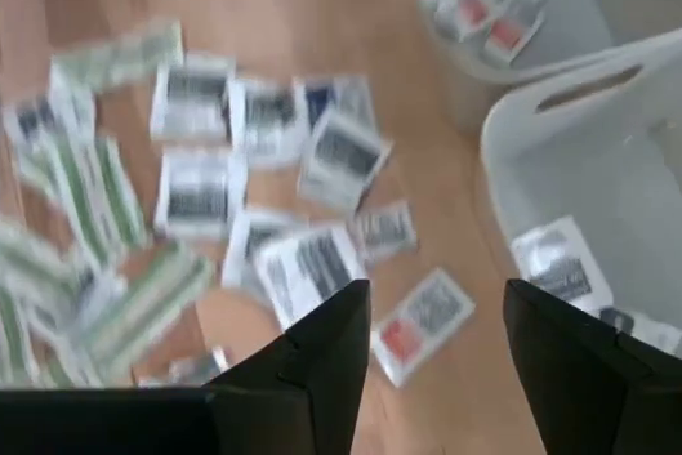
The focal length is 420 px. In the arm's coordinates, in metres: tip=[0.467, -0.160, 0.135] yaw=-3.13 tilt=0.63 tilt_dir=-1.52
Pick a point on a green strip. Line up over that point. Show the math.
Green strip: pixel (65, 152)
Where the gripper would land: (427, 317)
Error right in the image ≈ -0.225 m
Error up in the image ≈ 0.098 m
Image right, in the arm's axes = (cos(yaw), sin(yaw)) = (cos(-3.13), sin(-3.13)) = (-1.000, -0.012)
Image up, in the arm's axes = (-sin(yaw), cos(yaw)) = (0.012, -1.000)
Move = error right × image right + error up × image up = -0.225 × (-1.000, -0.012) + 0.098 × (0.012, -1.000) = (0.226, -0.095) m
Target = tip + move = (0.467, -0.160) + (0.226, -0.095) = (0.693, -0.255) m
Length of the move = √(0.226² + (-0.095)²) = 0.245 m
Already lined up (within 0.02 m)? 0.245 ≥ 0.02, so no
